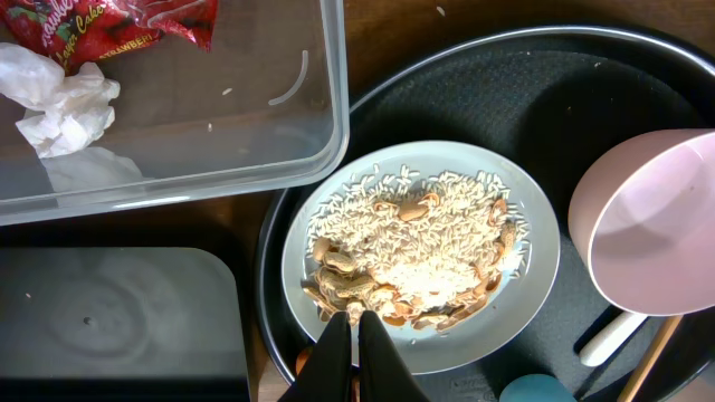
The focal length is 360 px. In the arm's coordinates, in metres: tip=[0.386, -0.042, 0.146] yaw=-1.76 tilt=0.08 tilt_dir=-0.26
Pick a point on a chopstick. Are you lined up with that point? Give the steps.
Chopstick: at (631, 385)
Going straight down, the gripper lands at: (355, 171)
Offset right in the image ≈ 0.227 m
Offset up in the image ≈ -0.181 m
Image right, in the arm's axes = (cos(yaw), sin(yaw)) = (cos(-1.76), sin(-1.76)) = (-0.188, -0.982)
Image up, in the arm's axes = (-sin(yaw), cos(yaw)) = (0.982, -0.188)
Move = offset right × image right + offset up × image up = 0.227 × (-0.188, -0.982) + (-0.181) × (0.982, -0.188) = (-0.220, -0.189) m
Target = tip + move = (0.386, -0.042) + (-0.220, -0.189) = (0.166, -0.231) m
Length of the move = √((-0.220)² + (-0.189)²) = 0.290 m
Lined up (within 0.02 m)? 0.290 ≥ 0.02, so no
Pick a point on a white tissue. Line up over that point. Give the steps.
White tissue: at (73, 98)
Going straight down, the gripper lands at: (355, 171)
Offset right in the image ≈ -0.156 m
Offset up in the image ≈ 0.045 m
Image right, in the arm's axes = (cos(yaw), sin(yaw)) = (cos(-1.76), sin(-1.76)) = (-0.188, -0.982)
Image up, in the arm's axes = (-sin(yaw), cos(yaw)) = (0.982, -0.188)
Move = offset right × image right + offset up × image up = -0.156 × (-0.188, -0.982) + 0.045 × (0.982, -0.188) = (0.074, 0.145) m
Target = tip + move = (0.386, -0.042) + (0.074, 0.145) = (0.460, 0.103) m
Length of the move = √(0.074² + 0.145²) = 0.163 m
Lined up to begin with (within 0.02 m)? 0.163 ≥ 0.02, so no
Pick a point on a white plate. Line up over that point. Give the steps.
White plate: at (432, 352)
Going straight down, the gripper lands at: (355, 171)
Offset right in the image ≈ 0.062 m
Offset up in the image ≈ -0.150 m
Image right, in the arm's axes = (cos(yaw), sin(yaw)) = (cos(-1.76), sin(-1.76)) = (-0.188, -0.982)
Image up, in the arm's axes = (-sin(yaw), cos(yaw)) = (0.982, -0.188)
Move = offset right × image right + offset up × image up = 0.062 × (-0.188, -0.982) + (-0.150) × (0.982, -0.188) = (-0.159, -0.033) m
Target = tip + move = (0.386, -0.042) + (-0.159, -0.033) = (0.227, -0.075) m
Length of the move = √((-0.159)² + (-0.033)²) = 0.162 m
Lined up to begin with (within 0.02 m)? 0.162 ≥ 0.02, so no
